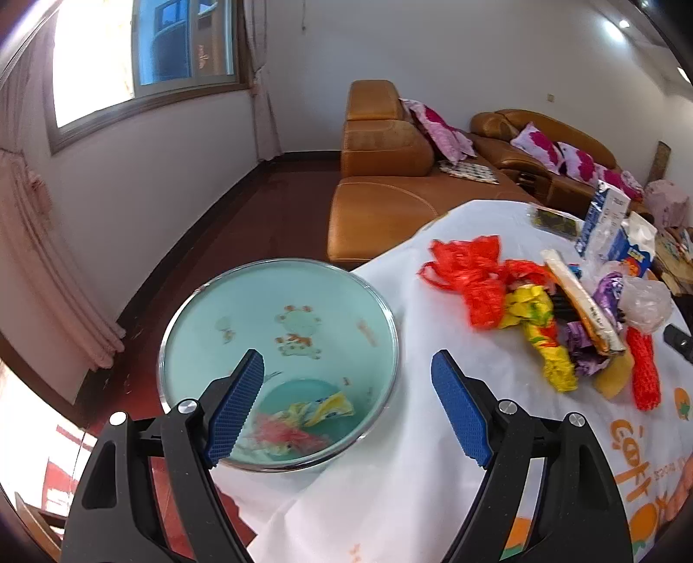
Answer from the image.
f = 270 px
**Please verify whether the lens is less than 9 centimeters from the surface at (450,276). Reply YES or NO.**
NO.

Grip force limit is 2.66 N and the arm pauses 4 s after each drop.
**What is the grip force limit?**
2.66 N

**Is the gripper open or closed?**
It is open.

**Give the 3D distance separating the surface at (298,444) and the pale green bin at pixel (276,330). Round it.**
Approximately 16 centimeters.

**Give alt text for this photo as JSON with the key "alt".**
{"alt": "An open gripper with blue pads over a white-covered table with colorful crumpled wrappers and a round pale green bin, with brown sofas behind."}

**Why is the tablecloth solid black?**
It isn't black; the tablecloth is white with some orange printing.

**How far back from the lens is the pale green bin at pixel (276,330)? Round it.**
Approximately 36 centimeters.

